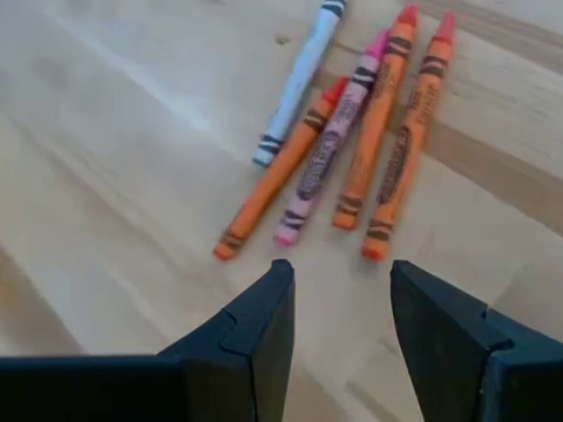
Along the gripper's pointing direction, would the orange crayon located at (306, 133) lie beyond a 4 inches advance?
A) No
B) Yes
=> A)
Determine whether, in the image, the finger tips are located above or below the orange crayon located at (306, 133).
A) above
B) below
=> B)
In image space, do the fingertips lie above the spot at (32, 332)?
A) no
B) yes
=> B)
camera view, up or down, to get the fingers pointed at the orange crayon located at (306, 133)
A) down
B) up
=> B)
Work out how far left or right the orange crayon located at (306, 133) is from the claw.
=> 0.5 inches to the left
